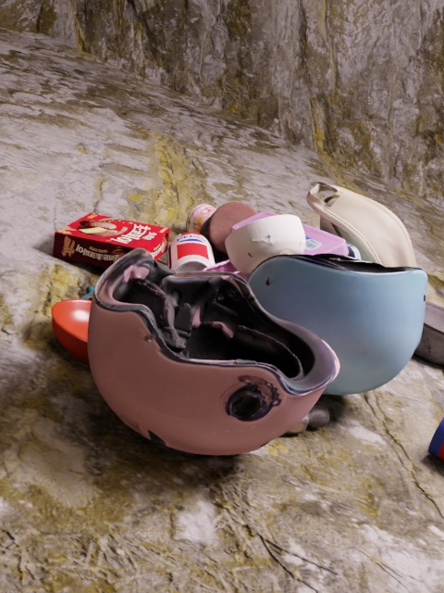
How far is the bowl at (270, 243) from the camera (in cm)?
110.0
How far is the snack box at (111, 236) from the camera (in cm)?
126.7
